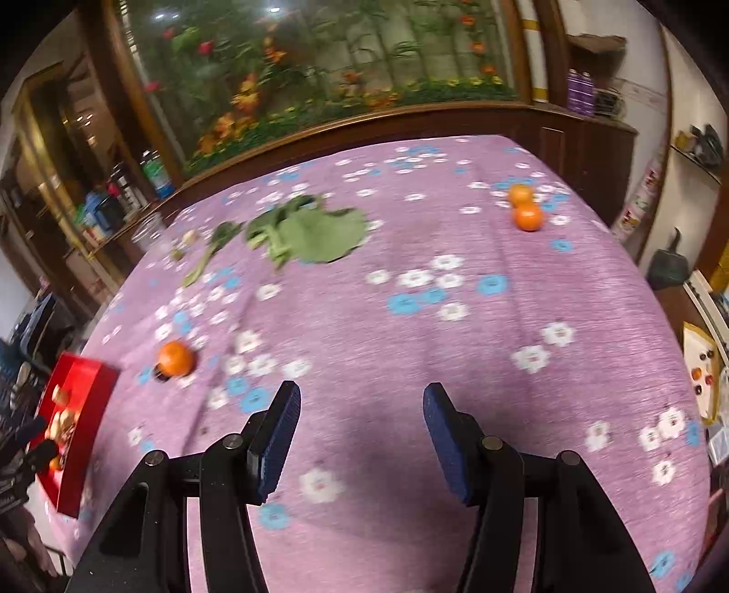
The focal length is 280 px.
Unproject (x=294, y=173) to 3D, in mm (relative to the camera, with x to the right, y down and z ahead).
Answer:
(-142, -304, 534)

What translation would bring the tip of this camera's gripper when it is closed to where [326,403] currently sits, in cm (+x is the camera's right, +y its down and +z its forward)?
(-2.5, 2.6, 6.1)

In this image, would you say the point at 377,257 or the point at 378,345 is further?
the point at 377,257

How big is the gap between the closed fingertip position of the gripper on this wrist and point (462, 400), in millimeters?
77

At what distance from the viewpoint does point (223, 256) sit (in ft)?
1.25

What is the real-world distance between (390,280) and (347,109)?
3.784 ft

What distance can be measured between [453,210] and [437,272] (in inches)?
4.50

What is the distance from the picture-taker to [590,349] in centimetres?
15.5

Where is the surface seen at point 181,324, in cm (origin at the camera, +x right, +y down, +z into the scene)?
(-22.5, 1.1, 30.0)

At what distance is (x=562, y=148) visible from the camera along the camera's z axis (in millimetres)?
843

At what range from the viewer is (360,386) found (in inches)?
7.58

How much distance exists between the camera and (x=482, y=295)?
0.22m

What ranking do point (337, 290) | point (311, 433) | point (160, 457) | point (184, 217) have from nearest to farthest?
point (160, 457), point (311, 433), point (337, 290), point (184, 217)

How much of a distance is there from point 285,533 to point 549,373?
8.00 inches

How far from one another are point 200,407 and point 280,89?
1.32 meters

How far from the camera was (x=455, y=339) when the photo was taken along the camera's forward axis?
19.7cm

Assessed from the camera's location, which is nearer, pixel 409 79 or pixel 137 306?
pixel 137 306

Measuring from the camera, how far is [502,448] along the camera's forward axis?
69 mm

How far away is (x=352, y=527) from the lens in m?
0.13

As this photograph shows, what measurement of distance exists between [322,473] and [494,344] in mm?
148

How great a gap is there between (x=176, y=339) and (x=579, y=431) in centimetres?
39.7

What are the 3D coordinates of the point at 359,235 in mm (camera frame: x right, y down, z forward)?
(-1, -91, 312)

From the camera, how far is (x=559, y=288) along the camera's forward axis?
0.645ft

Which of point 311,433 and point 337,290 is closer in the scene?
point 311,433

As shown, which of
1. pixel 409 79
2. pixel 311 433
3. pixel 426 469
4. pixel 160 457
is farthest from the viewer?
pixel 409 79

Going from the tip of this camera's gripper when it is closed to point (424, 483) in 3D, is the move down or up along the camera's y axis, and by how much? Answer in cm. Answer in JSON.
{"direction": "down", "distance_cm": 6.2}

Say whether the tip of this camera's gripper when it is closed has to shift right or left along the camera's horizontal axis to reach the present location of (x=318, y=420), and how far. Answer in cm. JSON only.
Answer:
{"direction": "left", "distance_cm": 3.0}
